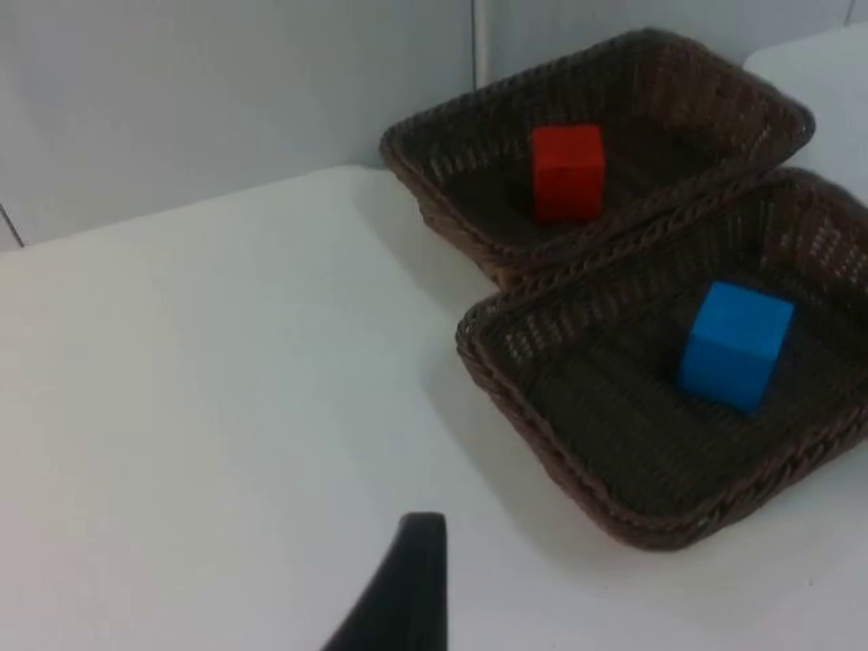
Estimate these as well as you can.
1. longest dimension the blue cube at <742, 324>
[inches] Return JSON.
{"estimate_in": 2.7}
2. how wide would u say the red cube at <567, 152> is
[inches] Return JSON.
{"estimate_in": 2.0}
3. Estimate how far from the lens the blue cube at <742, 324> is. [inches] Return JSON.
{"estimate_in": 19.6}
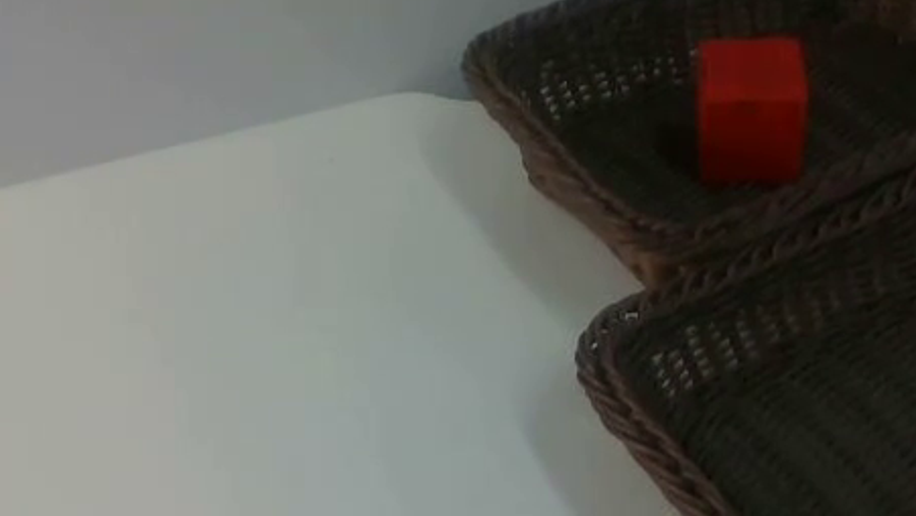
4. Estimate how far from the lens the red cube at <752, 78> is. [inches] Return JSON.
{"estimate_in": 23.3}
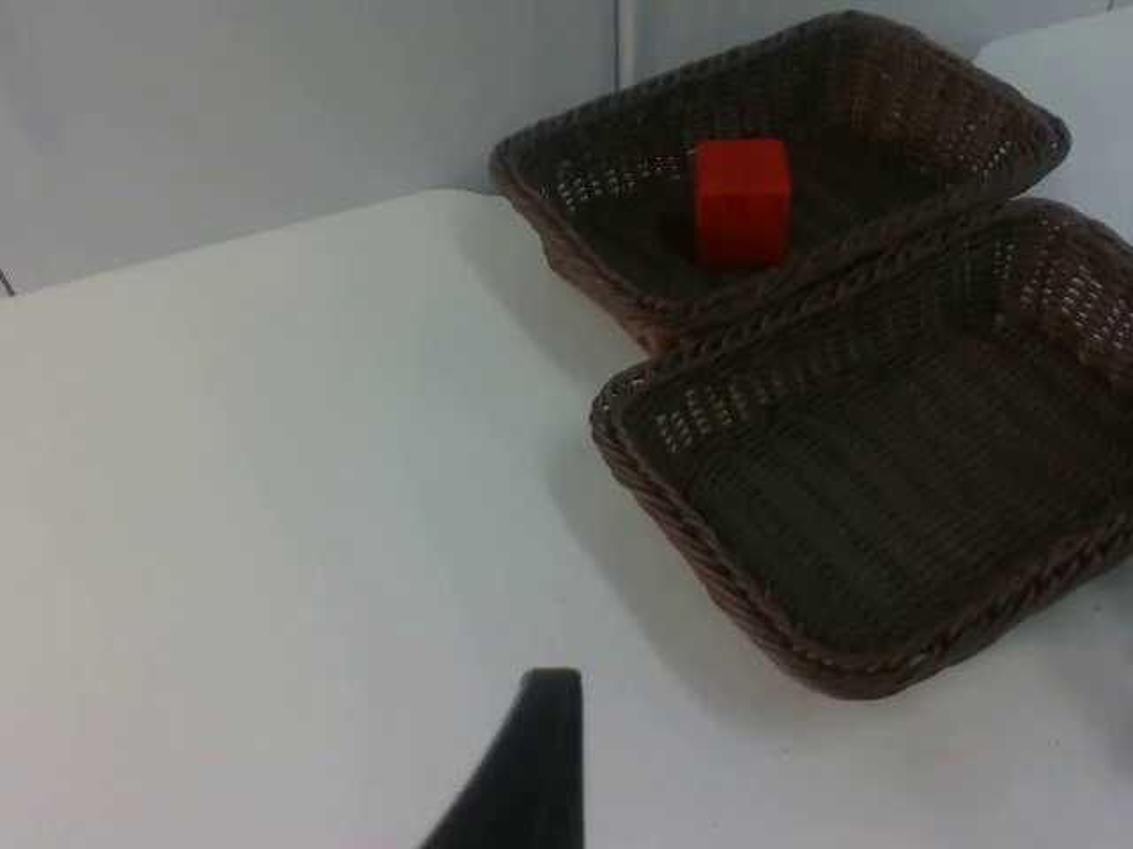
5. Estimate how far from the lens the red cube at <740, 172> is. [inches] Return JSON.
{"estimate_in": 23.4}
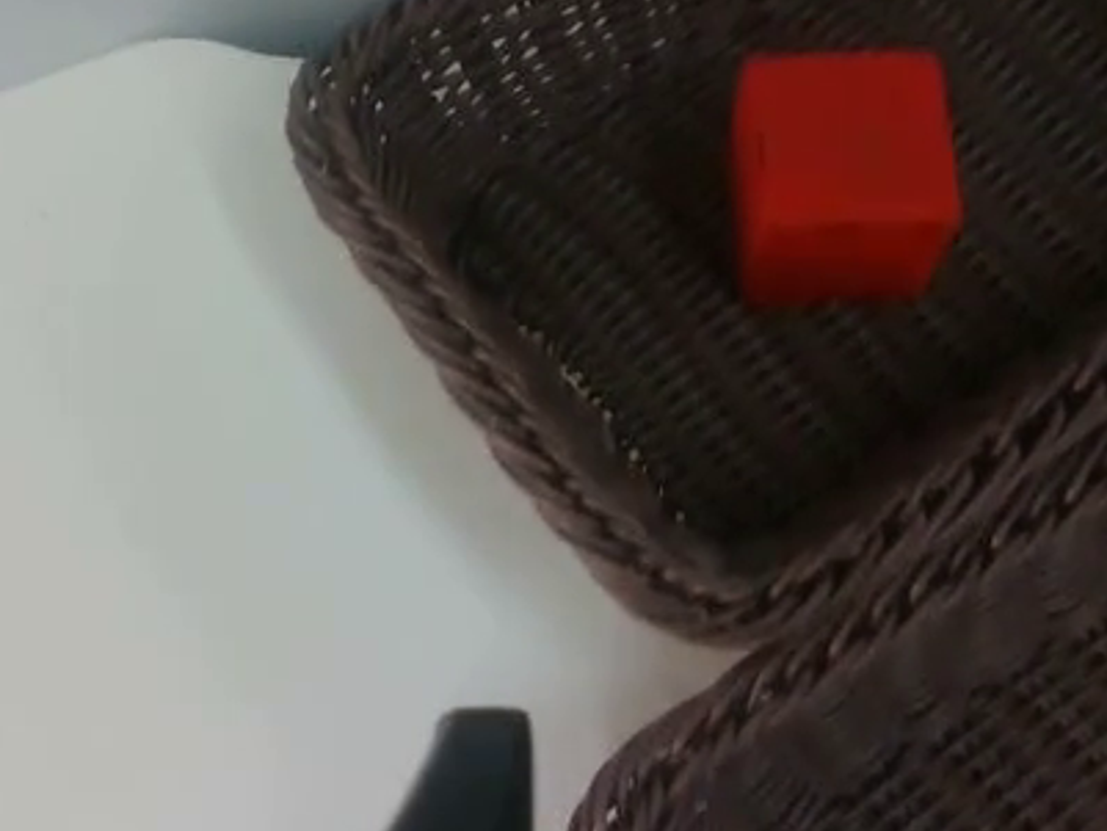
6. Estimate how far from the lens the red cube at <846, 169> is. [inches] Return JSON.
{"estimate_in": 16.5}
